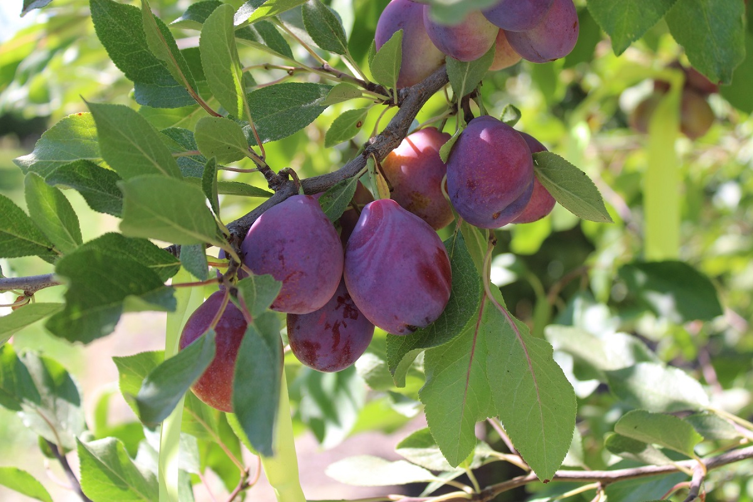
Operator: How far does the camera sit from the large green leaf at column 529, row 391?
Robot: The camera is 38.5 centimetres from the large green leaf at column 529, row 391.
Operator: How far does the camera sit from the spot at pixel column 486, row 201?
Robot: The camera is 36.9 centimetres from the spot at pixel column 486, row 201.
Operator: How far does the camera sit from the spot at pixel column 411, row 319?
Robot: The camera is 34.9 centimetres from the spot at pixel column 411, row 319.
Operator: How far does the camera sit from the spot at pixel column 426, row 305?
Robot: The camera is 34.8 centimetres from the spot at pixel column 426, row 305.
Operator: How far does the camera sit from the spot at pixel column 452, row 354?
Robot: The camera is 39.9 centimetres from the spot at pixel column 452, row 354.
